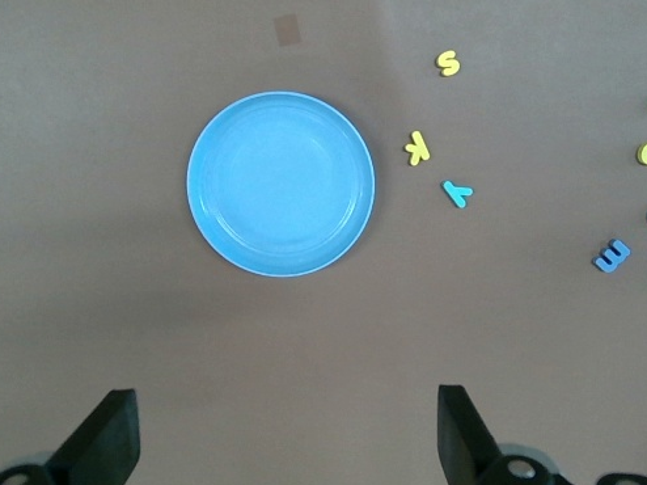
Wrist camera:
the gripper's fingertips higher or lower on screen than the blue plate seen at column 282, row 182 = lower
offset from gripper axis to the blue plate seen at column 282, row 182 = 3.4 cm left and 5.2 cm up
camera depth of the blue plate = 55.4 cm
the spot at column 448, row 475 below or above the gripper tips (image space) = below
